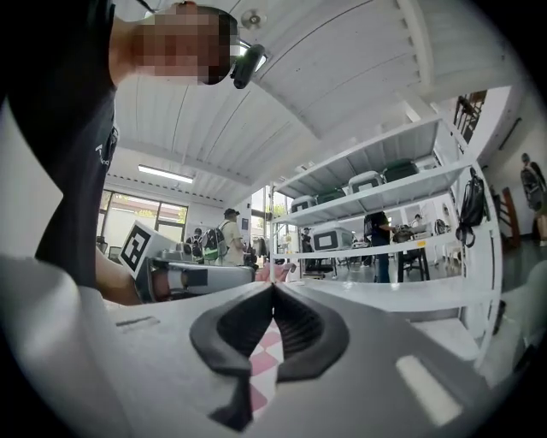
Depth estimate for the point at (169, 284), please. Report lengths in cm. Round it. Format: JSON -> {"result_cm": 12}
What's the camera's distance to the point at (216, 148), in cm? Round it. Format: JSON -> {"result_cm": 214}
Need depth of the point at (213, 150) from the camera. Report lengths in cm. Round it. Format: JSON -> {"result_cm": 219}
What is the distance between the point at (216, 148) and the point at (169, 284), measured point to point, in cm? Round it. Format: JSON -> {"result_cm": 263}
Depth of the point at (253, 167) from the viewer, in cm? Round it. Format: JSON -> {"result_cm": 276}
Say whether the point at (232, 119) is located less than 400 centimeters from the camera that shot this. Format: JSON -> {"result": true}
